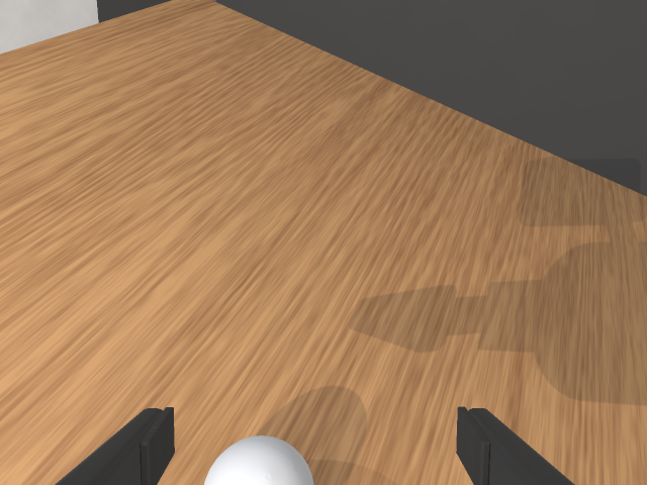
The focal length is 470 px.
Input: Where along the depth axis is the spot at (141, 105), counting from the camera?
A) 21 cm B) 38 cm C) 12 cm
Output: B
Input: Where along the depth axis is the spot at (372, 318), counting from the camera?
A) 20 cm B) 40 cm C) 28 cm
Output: C
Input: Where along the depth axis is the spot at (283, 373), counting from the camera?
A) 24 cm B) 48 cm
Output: A
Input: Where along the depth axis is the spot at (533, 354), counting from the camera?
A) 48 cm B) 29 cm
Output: B
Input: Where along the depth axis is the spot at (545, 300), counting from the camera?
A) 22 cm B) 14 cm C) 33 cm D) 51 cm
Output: C
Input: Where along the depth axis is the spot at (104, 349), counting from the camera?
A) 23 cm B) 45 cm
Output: A
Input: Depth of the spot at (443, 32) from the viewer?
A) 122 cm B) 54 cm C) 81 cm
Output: B
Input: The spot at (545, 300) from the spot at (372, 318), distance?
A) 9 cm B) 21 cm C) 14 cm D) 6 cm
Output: C
